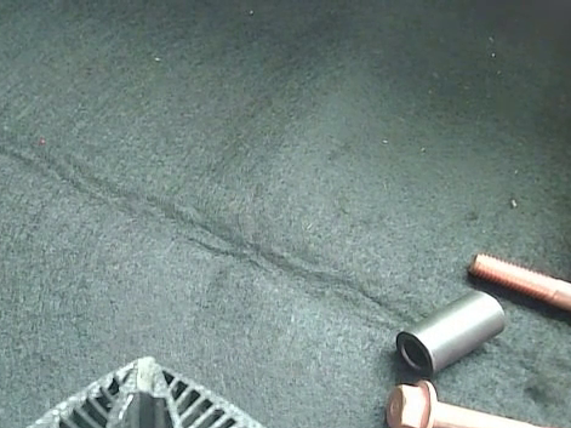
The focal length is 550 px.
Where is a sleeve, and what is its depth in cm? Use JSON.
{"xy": [450, 331], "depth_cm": 18.2}
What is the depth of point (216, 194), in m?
0.23
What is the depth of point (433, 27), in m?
0.28
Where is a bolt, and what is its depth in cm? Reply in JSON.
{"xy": [496, 424], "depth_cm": 17.2}
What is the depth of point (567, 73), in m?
0.27
